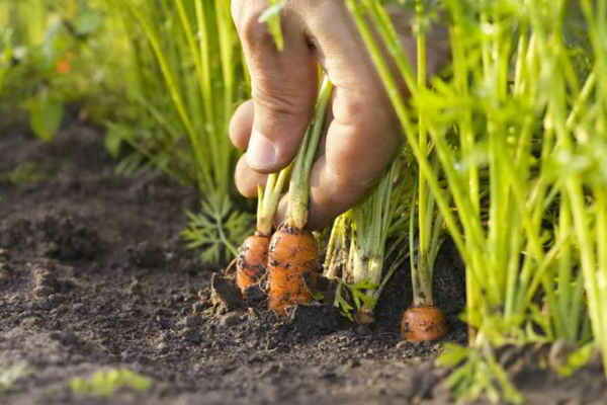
I want the depth gap: how far behind the small weed at pixel 109,383 is the green carrot stem at pixel 307,162? Roughly is fine.

The green carrot stem at pixel 307,162 sits 115 mm further back.

please estimate depth for the carrot root at pixel 291,267
Roughly is fine.

The camera is 573 mm from the carrot root at pixel 291,267.

farther from camera: pixel 196,334 or pixel 210,17?

Pixel 210,17, by depth.

I'd like the distance from the camera to pixel 319,104. Roughly is fine.

The camera is 574 mm from pixel 319,104.

